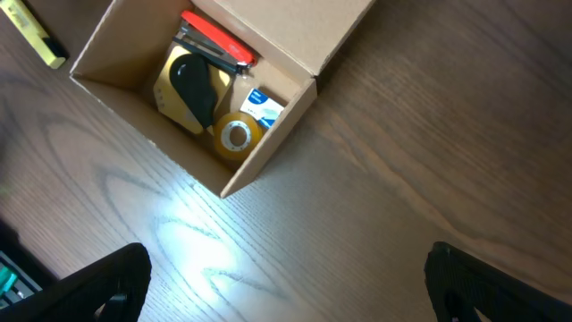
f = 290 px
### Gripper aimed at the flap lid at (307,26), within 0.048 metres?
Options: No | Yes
No

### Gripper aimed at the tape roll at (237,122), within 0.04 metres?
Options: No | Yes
No

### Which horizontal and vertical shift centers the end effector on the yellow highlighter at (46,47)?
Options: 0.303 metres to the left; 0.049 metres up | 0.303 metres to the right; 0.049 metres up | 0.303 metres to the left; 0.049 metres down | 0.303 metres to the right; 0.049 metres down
0.303 metres to the left; 0.049 metres up

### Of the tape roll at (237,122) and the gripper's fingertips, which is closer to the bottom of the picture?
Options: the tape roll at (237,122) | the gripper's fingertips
the gripper's fingertips

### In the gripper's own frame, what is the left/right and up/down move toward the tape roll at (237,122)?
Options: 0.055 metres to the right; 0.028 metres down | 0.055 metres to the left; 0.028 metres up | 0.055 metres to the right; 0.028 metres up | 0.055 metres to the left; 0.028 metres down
0.055 metres to the left; 0.028 metres down

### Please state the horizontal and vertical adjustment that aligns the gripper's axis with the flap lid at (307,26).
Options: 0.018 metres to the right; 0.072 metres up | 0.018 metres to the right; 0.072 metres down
0.018 metres to the right; 0.072 metres up

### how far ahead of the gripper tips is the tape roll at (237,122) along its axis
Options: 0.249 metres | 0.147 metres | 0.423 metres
0.249 metres

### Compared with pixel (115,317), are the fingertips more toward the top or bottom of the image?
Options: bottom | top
top

